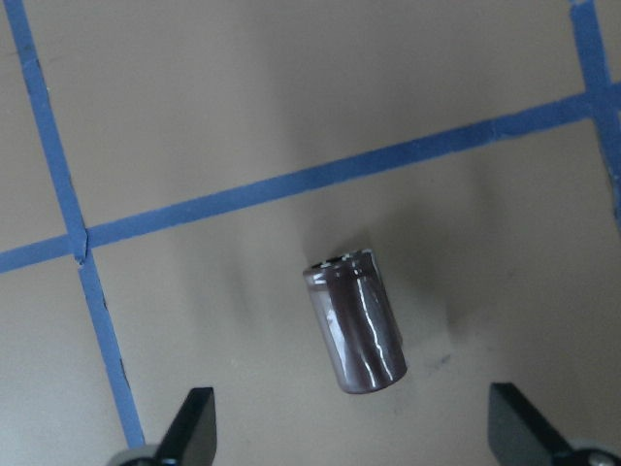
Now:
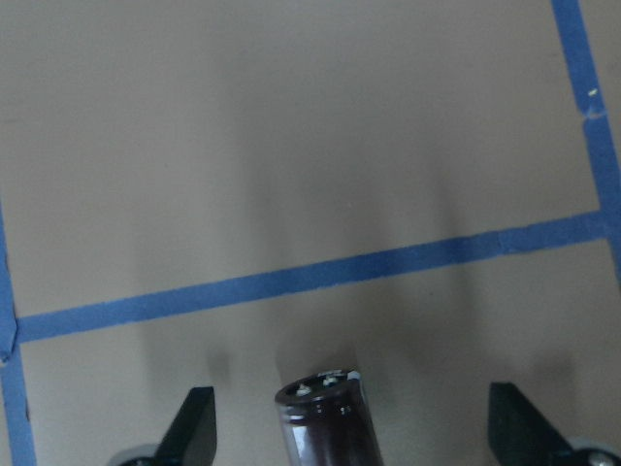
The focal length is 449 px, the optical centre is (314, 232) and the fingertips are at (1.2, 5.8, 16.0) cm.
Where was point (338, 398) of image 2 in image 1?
[353, 266]
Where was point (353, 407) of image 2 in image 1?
[366, 274]
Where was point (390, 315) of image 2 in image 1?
[397, 201]
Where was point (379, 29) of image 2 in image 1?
out of view
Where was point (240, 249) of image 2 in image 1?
[265, 155]
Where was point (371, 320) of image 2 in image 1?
[381, 207]
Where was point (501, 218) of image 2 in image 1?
[493, 108]
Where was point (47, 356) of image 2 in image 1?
[114, 257]
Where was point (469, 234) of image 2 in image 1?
[464, 125]
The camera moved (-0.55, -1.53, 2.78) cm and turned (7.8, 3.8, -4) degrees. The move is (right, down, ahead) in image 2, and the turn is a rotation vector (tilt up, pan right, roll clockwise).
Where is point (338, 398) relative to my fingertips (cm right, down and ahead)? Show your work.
Same point in image 1: (353, 266)
Lens distortion: small
Without the rotation = (353, 266) rotated by (-7.8, -3.8, 4) degrees = (319, 330)
Disparity in y = 330 - 398 = -68 px
Pixels from centre = 330 - 232 = 98 px
Depth = (focal length * move down - pixels from centre * move ahead) / disparity = (449 * (-1.53) - 98 * 2.78) / (-68) = (-686.97 - 272.44) / (-68) = -959.41 / (-68) = 14.1 cm
Right of the camera = (x - centre x) * depth / focal length = (338 - 314) * 14.1 / 449 = 0.8 cm
Down from the camera = (y - centre y) * depth / focal length = (398 - 232) * 14.1 / 449 = 5.2 cm
Offset = (right, down, depth) - fingertips = (0.8, 5.2, 14.1) - (1.2, 5.8, 16.0) = (-0.4, -0.6, -1.9) cm
Between the fingers? yes
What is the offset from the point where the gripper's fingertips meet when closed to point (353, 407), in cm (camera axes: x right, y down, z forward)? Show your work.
Same point in image 1: (366, 274)
Lens distortion: small
Without the rotation = (366, 274) rotated by (-7.8, -3.8, 4) degrees = (332, 339)
Disparity in y = 339 - 407 = -68 px
Pixels from centre = 339 - 232 = 107 px
Depth = (focal length * move down - pixels from centre * move ahead) / disparity = (449 * (-1.53) - 107 * 2.78) / (-68) = (-686.97 - 297.46) / (-68) = -984.43 / (-68) = 14.5 cm
Right of the camera = (x - centre x) * depth / focal length = (353 - 314) * 14.5 / 449 = 1.3 cm
Down from the camera = (y - centre y) * depth / focal length = (407 - 232) * 14.5 / 449 = 5.7 cm
Offset = (right, down, depth) - fingertips = (1.3, 5.7, 14.5) - (1.2, 5.8, 16.0) = (0.1, -0.1, -1.5) cm
Between the fingers? yes
